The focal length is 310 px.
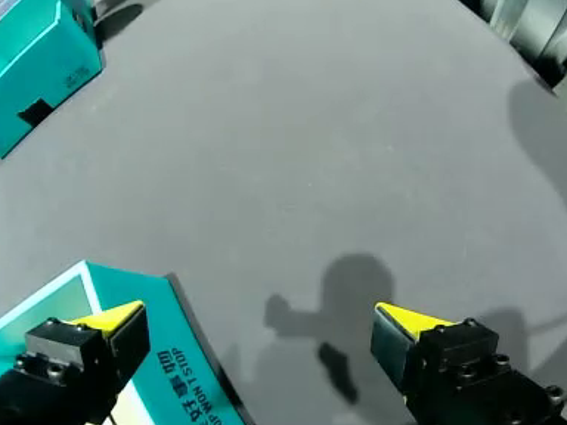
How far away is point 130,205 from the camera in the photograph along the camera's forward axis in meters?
0.365

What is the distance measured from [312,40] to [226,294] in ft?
1.174

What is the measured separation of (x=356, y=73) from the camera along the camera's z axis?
1.231ft

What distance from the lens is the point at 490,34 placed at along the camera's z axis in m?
0.370

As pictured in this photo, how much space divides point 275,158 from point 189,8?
36.5 centimetres

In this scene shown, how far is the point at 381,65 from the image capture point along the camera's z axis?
1.225 ft

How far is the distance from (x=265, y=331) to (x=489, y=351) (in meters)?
0.264

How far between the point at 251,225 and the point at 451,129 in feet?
0.878

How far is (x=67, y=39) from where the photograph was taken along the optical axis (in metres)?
0.352

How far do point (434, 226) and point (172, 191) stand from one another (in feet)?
1.005

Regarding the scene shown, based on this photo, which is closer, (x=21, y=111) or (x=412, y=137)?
(x=412, y=137)

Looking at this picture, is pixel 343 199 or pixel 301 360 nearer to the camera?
pixel 301 360

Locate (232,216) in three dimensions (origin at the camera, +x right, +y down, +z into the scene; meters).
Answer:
(-0.056, 0.004, 0.344)

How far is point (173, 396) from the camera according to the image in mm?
206

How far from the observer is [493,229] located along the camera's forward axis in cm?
29.9

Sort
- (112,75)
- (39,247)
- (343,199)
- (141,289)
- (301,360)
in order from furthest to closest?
(112,75) → (39,247) → (343,199) → (301,360) → (141,289)

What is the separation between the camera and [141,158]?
38.3 cm

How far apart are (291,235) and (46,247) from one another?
1.200 feet

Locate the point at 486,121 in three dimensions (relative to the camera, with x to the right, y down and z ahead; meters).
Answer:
(0.266, -0.114, 0.333)

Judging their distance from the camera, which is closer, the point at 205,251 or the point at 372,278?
the point at 372,278

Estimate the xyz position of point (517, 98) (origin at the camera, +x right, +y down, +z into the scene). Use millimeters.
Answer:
(340, -159, 335)

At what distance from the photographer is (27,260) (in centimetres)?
36.8

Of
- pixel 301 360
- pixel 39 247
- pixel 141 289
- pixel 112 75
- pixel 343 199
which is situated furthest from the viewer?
pixel 112 75
